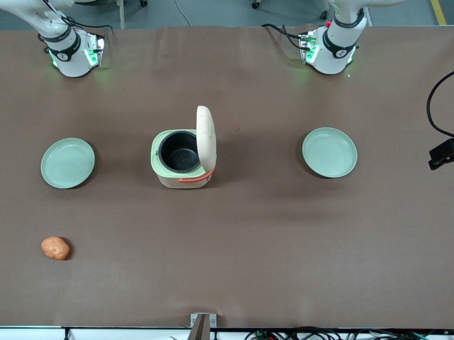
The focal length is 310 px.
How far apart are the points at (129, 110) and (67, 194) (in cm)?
39.4
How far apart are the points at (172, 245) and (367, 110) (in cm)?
90.4
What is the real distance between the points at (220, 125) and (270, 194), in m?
0.326
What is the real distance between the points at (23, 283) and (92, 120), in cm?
61.8
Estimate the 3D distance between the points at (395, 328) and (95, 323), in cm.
91.4
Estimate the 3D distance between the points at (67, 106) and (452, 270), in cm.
147.3
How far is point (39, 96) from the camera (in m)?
1.262
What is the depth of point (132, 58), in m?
1.323
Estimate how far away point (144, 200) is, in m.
1.102
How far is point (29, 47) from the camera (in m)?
1.351
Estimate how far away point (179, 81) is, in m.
1.264
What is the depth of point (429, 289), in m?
0.979
